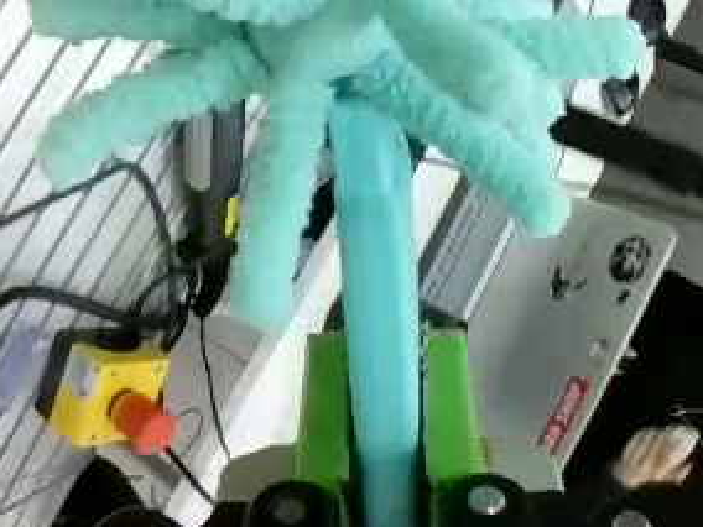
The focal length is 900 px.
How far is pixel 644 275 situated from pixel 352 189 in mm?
842

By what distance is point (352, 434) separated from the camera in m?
0.12

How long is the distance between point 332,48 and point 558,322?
2.896ft

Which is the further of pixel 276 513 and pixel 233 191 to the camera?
pixel 233 191

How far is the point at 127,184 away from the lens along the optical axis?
648 millimetres

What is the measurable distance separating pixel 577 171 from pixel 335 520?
1061 millimetres

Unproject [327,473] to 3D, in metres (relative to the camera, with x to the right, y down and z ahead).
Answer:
(-0.003, 0.028, 0.117)

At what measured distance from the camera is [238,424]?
71.2cm

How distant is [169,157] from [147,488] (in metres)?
0.28

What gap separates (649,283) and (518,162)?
830 mm

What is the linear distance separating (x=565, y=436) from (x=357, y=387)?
0.82 meters

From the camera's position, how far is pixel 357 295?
0.376ft

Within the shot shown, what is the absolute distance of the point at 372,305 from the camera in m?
0.12

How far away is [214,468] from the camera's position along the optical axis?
2.317 ft

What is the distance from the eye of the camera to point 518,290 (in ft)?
3.27

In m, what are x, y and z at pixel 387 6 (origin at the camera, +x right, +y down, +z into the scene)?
(0.004, -0.028, 0.095)

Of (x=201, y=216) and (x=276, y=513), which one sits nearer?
(x=276, y=513)

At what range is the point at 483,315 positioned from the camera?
1.01 m

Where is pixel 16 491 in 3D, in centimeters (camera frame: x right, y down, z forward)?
(-27.4, 19.0, 68.7)

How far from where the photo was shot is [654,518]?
10.5 centimetres

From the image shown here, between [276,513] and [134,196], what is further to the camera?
[134,196]
